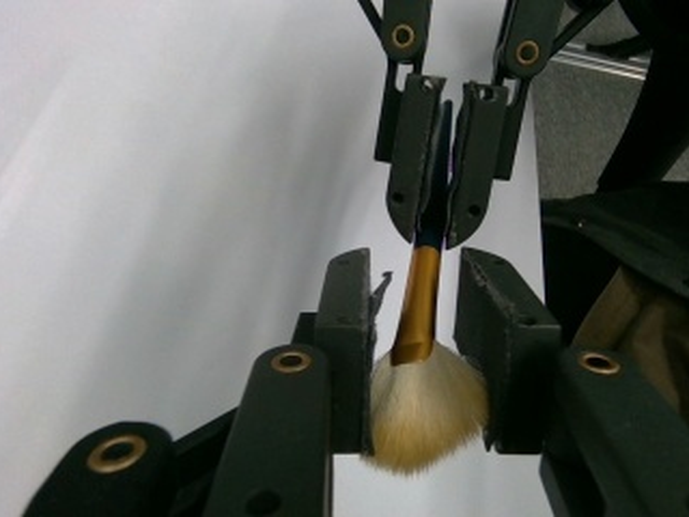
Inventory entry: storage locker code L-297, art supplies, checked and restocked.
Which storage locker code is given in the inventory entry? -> The storage locker code is L-297.
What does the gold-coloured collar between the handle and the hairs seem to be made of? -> It seems to be made of metal.
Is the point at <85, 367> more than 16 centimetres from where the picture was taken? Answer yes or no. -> Yes
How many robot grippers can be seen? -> Two grippers
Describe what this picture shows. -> Two black grippers face each other over a white surface, with a fan-shaped brush with pale bristles and a dark handle between their jaws.
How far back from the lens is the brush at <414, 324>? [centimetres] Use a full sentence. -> From the look of it, the brush at <414, 324> is 8.6 centimetres from the camera.
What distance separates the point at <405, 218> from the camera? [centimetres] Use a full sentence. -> From the viewpoint of this photo, the point at <405, 218> is 11.1 centimetres away.
